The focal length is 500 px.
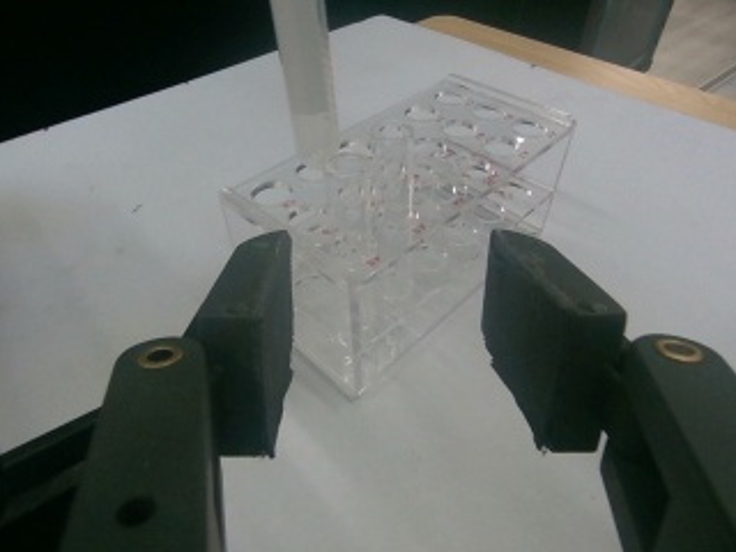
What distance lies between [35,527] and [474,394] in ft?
0.603

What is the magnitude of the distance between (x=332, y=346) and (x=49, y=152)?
0.295m

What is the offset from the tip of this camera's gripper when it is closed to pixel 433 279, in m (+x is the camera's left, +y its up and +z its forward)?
(-0.025, 0.005, 0.122)

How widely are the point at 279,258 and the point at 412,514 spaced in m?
0.132

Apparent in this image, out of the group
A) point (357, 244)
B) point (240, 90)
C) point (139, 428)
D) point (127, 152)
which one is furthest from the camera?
point (240, 90)

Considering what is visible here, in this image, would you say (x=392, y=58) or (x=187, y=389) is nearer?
(x=187, y=389)

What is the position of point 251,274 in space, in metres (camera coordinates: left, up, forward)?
(0.020, 0.000, 0.087)

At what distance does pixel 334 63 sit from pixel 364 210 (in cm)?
32.1

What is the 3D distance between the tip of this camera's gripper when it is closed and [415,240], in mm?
79

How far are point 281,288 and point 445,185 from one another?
13.7cm

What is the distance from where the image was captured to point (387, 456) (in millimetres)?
200

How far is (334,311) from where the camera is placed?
195mm

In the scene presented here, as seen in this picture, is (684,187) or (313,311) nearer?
(313,311)

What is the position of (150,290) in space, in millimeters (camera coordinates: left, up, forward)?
(117, -8, 266)

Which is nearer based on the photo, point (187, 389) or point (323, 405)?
point (187, 389)

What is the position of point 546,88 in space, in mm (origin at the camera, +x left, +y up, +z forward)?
(-151, 159, 428)

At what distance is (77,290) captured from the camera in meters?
0.267

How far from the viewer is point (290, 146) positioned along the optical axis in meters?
0.369

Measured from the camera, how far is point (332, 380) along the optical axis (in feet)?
0.738

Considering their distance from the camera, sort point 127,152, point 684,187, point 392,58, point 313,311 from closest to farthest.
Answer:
point 313,311, point 684,187, point 127,152, point 392,58

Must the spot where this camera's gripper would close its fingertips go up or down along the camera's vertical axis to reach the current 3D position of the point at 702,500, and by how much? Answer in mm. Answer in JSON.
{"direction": "down", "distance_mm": 17}

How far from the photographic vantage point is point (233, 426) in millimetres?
79

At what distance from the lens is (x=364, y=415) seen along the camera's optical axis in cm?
21.3

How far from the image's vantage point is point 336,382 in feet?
0.729

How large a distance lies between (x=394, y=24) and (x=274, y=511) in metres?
0.512

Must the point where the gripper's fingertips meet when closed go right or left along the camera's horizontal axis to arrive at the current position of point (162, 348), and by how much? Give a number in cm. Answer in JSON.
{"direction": "left", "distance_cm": 3.6}

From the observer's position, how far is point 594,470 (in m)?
0.196
